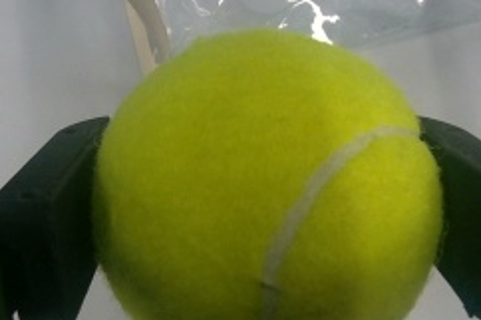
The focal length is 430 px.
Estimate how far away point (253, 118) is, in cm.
6.8
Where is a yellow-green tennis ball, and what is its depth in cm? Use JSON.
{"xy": [265, 213], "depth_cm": 6.3}
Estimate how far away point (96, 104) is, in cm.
29.0
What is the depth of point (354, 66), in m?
0.080
